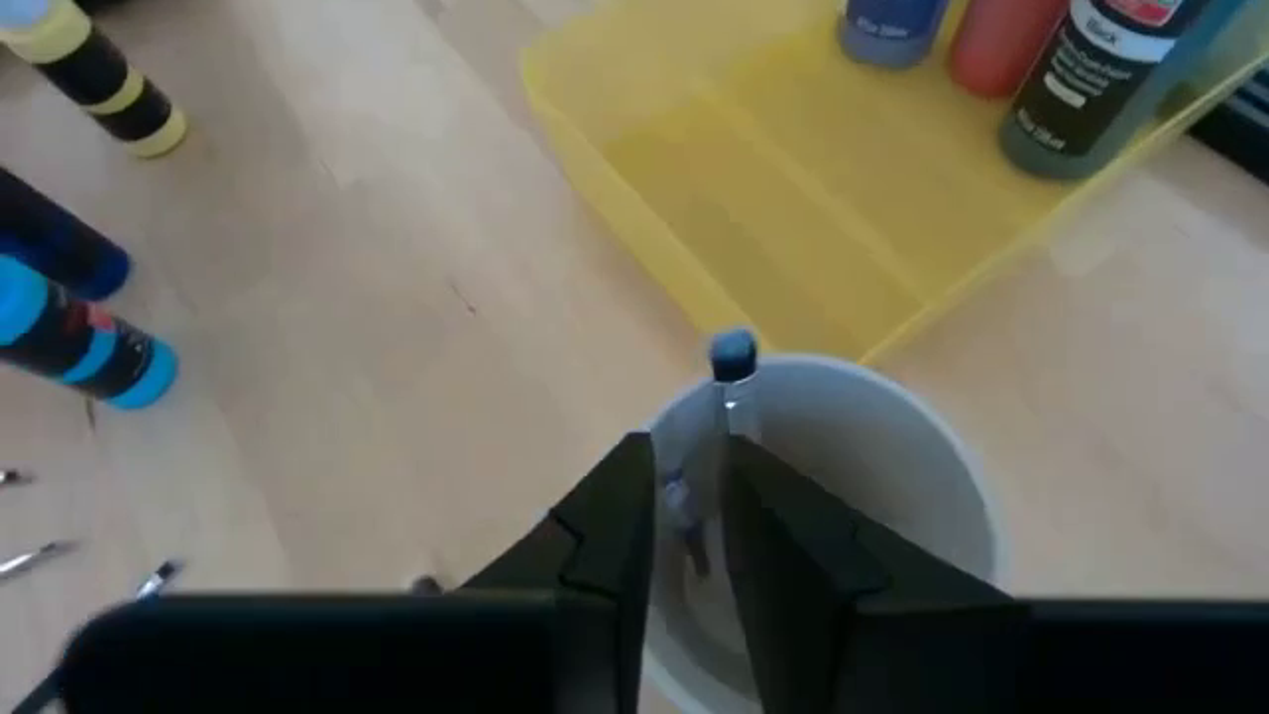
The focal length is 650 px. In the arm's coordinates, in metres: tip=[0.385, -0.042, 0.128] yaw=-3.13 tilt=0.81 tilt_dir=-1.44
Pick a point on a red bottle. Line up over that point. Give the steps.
Red bottle: pixel (994, 38)
Where the gripper would land: (705, 566)
Offset right in the image ≈ 0.140 m
Offset up in the image ≈ 0.220 m
Image right, in the arm's axes = (cos(yaw), sin(yaw)) = (cos(-3.13), sin(-3.13)) = (-1.000, -0.012)
Image up, in the arm's axes = (-sin(yaw), cos(yaw)) = (0.012, -1.000)
Move = offset right × image right + offset up × image up = 0.140 × (-1.000, -0.012) + 0.220 × (0.012, -1.000) = (-0.137, -0.222) m
Goal = tip + move = (0.385, -0.042) + (-0.137, -0.222) = (0.248, -0.264) m
Length of the move = √((-0.137)² + (-0.222)²) = 0.261 m
Lined up before moving (within 0.02 m)? 0.261 ≥ 0.02, so no
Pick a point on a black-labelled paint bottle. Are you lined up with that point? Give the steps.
Black-labelled paint bottle: pixel (68, 340)
Where the gripper would land: (705, 566)
Offset right in the image ≈ -0.236 m
Offset up in the image ≈ 0.076 m
Image right, in the arm's axes = (cos(yaw), sin(yaw)) = (cos(-3.13), sin(-3.13)) = (-1.000, -0.012)
Image up, in the arm's axes = (-sin(yaw), cos(yaw)) = (0.012, -1.000)
Move = offset right × image right + offset up × image up = -0.236 × (-1.000, -0.012) + 0.076 × (0.012, -1.000) = (0.237, -0.073) m
Goal = tip + move = (0.385, -0.042) + (0.237, -0.073) = (0.622, -0.115) m
Length of the move = √(0.237² + (-0.073)²) = 0.248 m
Lined up (within 0.02 m)? 0.248 ≥ 0.02, so no
